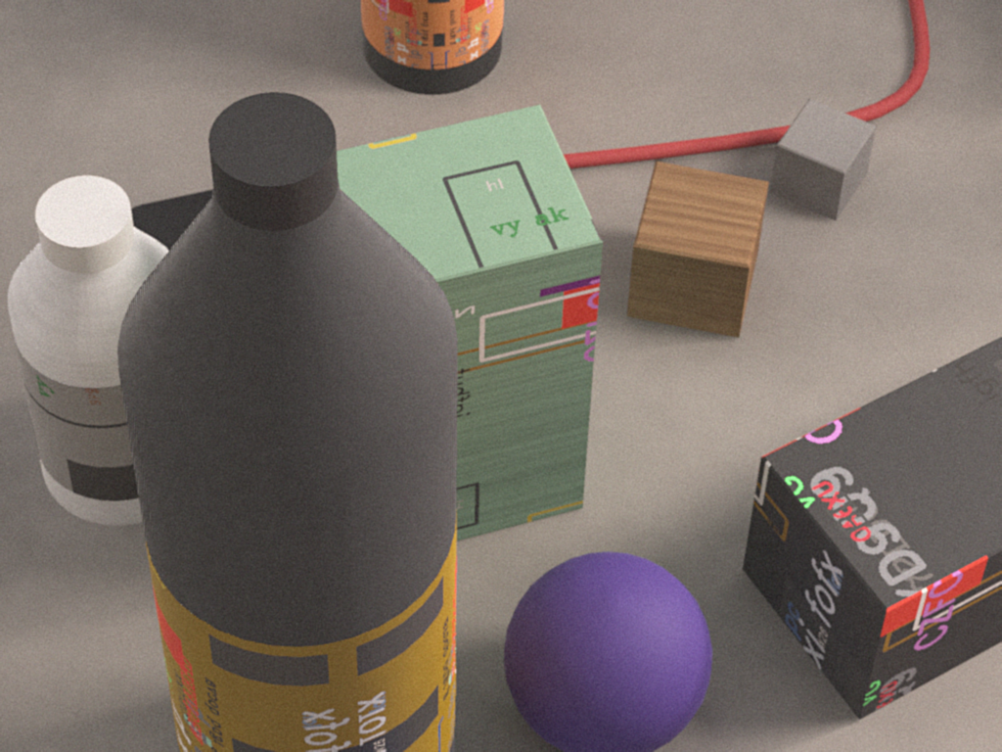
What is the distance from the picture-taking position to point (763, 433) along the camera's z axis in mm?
954

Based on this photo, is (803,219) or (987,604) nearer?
(987,604)

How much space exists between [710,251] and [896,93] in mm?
146

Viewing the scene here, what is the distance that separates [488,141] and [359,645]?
0.634 ft

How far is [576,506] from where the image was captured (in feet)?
3.050

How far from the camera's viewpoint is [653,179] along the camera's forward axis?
38.22 inches

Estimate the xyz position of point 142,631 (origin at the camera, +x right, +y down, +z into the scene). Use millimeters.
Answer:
(-123, 87, 899)

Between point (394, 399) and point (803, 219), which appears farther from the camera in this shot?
point (803, 219)

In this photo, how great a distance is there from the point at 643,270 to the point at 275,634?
0.296 metres

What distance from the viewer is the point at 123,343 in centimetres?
67.5

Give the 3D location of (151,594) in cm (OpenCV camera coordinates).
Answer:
(-12.1, 7.6, 90.8)

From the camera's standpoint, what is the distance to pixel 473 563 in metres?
0.918

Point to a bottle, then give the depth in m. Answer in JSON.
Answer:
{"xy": [80, 342], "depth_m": 0.848}

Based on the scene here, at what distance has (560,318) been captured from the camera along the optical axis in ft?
2.755

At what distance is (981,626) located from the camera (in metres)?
0.881

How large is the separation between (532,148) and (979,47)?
30.7 centimetres

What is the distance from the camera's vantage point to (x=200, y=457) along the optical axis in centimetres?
65.5

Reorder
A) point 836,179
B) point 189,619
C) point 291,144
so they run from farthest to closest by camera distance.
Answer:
1. point 836,179
2. point 189,619
3. point 291,144
